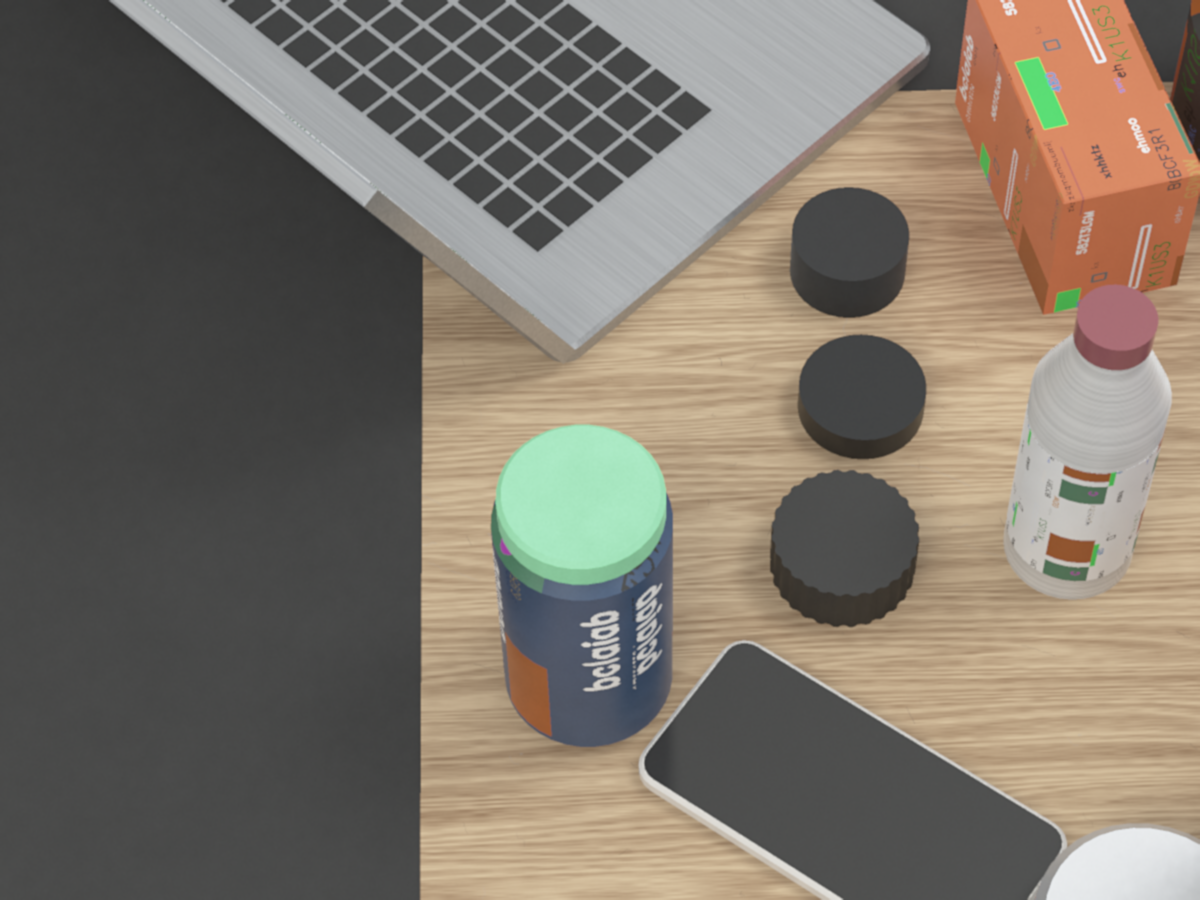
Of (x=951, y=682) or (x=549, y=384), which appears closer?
(x=951, y=682)

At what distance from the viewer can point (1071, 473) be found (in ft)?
3.775

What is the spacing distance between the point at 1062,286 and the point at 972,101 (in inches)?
4.13

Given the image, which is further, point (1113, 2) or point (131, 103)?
point (131, 103)

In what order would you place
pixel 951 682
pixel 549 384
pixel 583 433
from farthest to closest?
pixel 549 384 → pixel 951 682 → pixel 583 433

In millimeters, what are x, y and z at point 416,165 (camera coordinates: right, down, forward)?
(-83, -128, 1342)

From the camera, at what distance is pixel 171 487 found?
1.265 m

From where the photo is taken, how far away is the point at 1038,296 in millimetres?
1305

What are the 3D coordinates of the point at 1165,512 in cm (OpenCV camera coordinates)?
(23.7, 2.6, 124.9)

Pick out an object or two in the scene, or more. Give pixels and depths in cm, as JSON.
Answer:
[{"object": "cylinder", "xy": [849, 252], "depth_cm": 129.1}, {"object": "jar", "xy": [584, 584], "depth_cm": 108.9}]

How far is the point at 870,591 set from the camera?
3.942 ft

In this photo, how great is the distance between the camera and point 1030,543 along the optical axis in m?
1.207

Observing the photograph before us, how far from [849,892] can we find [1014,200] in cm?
33.3

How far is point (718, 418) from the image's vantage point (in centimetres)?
127.9

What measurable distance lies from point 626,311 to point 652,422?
0.180 feet

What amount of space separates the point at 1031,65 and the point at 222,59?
1.224ft

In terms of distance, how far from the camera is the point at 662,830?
1174 millimetres

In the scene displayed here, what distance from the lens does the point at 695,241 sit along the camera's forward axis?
131.6cm
